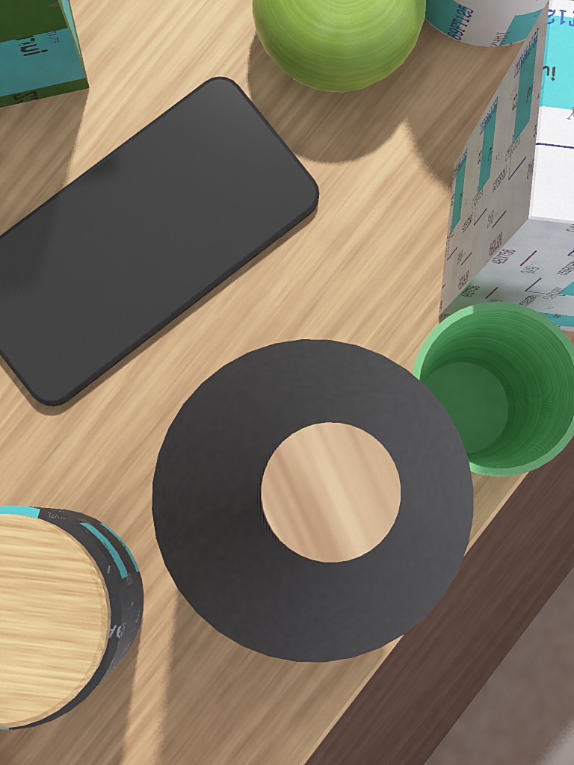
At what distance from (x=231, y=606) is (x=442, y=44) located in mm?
359

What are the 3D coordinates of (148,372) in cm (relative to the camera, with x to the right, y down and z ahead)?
(-6.2, -0.5, 60.3)

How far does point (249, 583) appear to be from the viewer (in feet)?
1.096

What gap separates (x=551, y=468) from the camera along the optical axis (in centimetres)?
146.4

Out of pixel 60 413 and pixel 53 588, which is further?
pixel 60 413

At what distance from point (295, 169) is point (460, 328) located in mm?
121

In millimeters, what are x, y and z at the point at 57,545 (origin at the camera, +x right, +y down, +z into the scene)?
(-79, 56, 464)

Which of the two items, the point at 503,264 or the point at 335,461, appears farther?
the point at 503,264

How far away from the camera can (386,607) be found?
1.131ft

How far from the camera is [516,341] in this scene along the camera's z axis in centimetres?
55.2

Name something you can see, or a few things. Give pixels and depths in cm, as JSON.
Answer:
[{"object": "bottle", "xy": [312, 500], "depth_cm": 28.9}, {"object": "phone", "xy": [144, 237], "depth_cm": 60.1}]

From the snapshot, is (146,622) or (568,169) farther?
(146,622)

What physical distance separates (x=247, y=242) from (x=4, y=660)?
0.227 m

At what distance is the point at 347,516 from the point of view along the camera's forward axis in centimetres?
28.9

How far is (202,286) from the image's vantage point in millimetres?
599

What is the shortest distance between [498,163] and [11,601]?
0.231 meters

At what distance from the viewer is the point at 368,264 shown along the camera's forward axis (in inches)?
24.06

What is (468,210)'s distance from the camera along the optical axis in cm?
55.0
